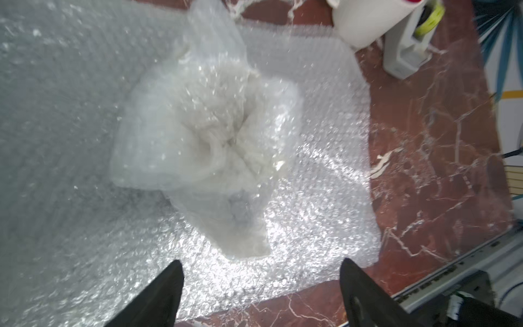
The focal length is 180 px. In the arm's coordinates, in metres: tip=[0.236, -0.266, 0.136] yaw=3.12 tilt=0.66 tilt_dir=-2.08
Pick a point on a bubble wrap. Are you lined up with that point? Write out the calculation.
Bubble wrap: pixel (90, 236)
Spot straight below the gripper: (224, 220)
Gap right in the image ≈ -0.125 m
Gap up in the image ≈ -0.006 m
Image right, in the arm's axes = (cos(yaw), sin(yaw)) = (cos(3.12), sin(3.12)) = (-1.000, 0.022)
Image up, in the arm's axes = (-sin(yaw), cos(yaw)) = (-0.022, -1.000)
Move = gap right × image right + gap up × image up = -0.125 × (-1.000, 0.022) + (-0.006) × (-0.022, -1.000) = (0.125, 0.003) m
Goal = tip + move = (0.236, -0.266) + (0.125, 0.003) = (0.361, -0.263) m
Length of the move = √(0.125² + 0.003²) = 0.125 m
Lined up (within 0.02 m)? 0.125 ≥ 0.02, so no
